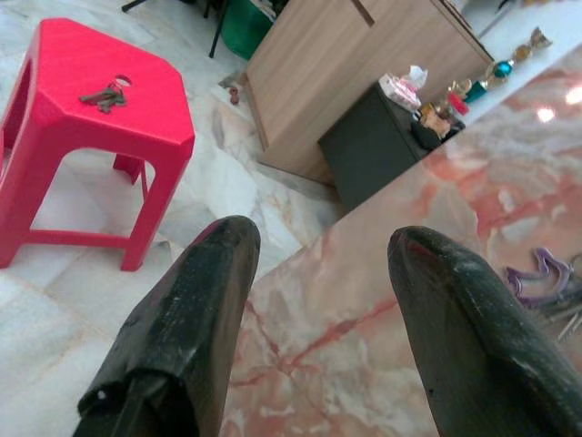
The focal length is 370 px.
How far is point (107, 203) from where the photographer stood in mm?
1004

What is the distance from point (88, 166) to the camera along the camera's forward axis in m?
1.034

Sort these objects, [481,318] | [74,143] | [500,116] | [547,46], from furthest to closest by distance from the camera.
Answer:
[547,46] → [74,143] → [500,116] → [481,318]

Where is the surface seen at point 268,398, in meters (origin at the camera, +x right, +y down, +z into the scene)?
(-0.032, 0.282, 0.558)

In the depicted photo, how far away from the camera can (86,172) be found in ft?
3.340

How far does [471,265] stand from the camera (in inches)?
2.76

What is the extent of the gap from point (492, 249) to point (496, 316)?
14.09 inches

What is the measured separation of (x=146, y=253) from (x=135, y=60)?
19.73 inches

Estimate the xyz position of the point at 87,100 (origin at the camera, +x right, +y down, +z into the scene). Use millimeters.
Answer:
(-328, -185, 590)

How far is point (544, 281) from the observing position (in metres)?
0.334

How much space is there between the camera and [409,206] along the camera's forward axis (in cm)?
44.9

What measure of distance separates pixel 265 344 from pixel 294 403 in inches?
3.98

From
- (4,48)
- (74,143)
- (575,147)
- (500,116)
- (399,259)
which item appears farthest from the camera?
(4,48)

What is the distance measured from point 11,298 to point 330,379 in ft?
2.265

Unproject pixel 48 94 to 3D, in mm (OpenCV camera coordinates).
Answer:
(-367, -183, 553)

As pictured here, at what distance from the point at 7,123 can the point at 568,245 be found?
1.015 metres

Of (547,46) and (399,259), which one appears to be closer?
(399,259)

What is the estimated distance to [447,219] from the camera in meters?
0.412

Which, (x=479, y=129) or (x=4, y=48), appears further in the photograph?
(x=4, y=48)

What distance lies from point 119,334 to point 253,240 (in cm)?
3.9

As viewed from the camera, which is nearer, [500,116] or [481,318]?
[481,318]

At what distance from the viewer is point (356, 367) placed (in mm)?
458

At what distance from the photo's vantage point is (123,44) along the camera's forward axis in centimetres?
74.9
